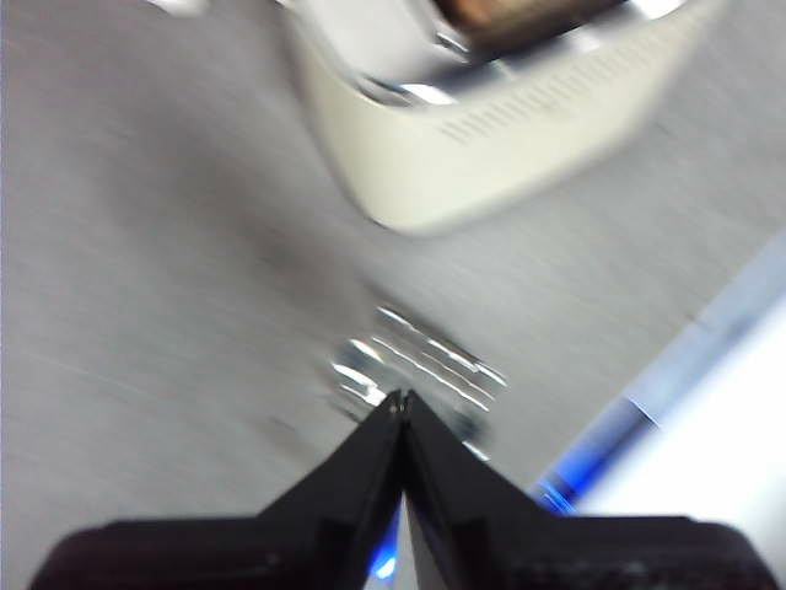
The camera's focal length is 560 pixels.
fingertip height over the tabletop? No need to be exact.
approximately 28 centimetres

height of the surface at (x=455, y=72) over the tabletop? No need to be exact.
approximately 18 centimetres

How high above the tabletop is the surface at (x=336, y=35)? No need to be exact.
approximately 18 centimetres

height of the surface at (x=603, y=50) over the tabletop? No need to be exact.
approximately 17 centimetres

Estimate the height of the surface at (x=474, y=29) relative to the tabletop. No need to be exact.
approximately 19 centimetres

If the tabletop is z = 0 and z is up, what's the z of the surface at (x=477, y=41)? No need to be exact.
approximately 19 centimetres

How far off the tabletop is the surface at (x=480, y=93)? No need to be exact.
approximately 17 centimetres

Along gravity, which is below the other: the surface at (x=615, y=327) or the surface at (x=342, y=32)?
the surface at (x=615, y=327)

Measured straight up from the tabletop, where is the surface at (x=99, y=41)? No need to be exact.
approximately 0 centimetres

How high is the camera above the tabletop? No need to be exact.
approximately 41 centimetres

